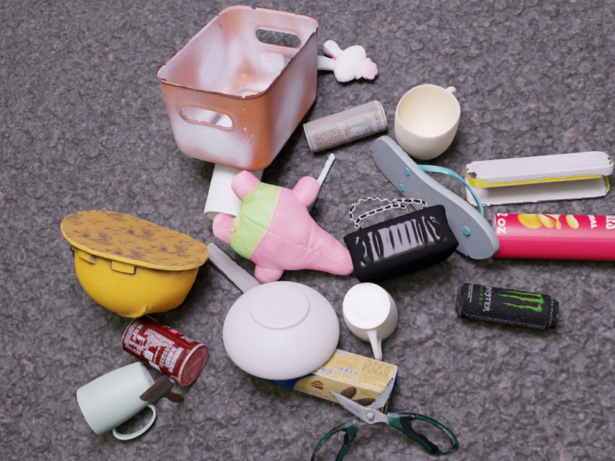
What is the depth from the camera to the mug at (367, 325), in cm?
87.3
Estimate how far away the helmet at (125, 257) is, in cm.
95.1
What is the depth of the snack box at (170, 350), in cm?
94.3
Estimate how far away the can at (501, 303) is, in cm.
85.3
